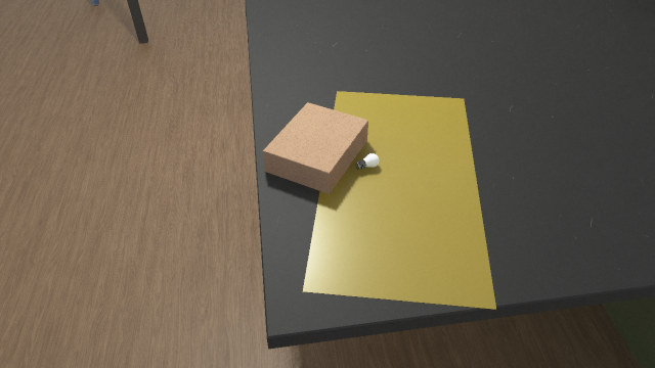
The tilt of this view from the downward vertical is 46 degrees.
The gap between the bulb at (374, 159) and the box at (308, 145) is 0.4 in.
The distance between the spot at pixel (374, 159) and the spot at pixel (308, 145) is 4.3 in.
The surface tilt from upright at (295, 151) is 90 degrees.
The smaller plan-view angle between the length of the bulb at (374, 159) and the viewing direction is 61 degrees.
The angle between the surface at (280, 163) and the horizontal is 89 degrees.
